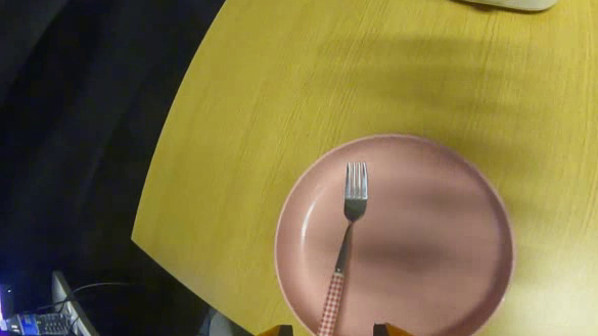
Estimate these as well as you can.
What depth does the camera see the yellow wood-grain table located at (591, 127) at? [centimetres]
19.3 centimetres
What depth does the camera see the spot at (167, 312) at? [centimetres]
106.3 centimetres
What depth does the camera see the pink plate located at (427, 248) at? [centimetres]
24.8 centimetres
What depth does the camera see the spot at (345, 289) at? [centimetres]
27.7 centimetres
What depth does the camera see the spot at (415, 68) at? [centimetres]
30.3 centimetres
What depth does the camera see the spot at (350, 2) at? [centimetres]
37.9 centimetres
